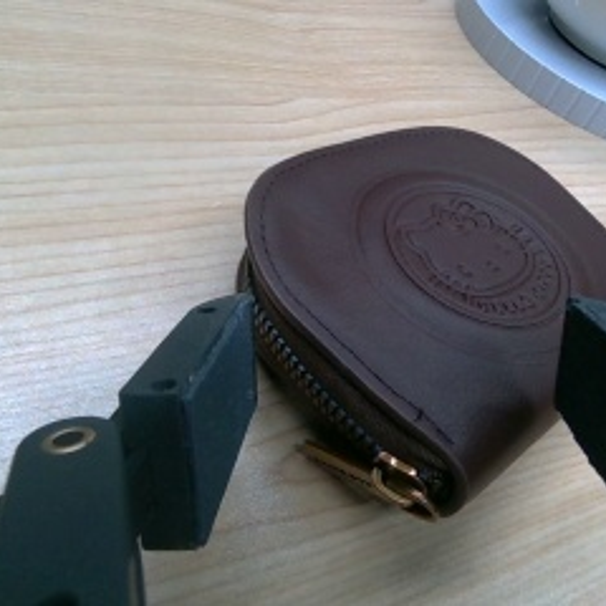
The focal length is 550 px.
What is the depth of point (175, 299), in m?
0.139
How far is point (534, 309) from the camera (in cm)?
13.0
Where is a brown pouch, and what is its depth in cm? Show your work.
Pixel: (440, 314)
Opposite edges: (278, 165), (544, 431)
Size in pixels = √((544 - 278)² + (431 - 165)²) = 376 px
Physical size ≈ 8.5 cm
Distance = focal length × physical size / size in pixels = 550 × 8.5 / 376 = 12.4 cm
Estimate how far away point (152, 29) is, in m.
0.202
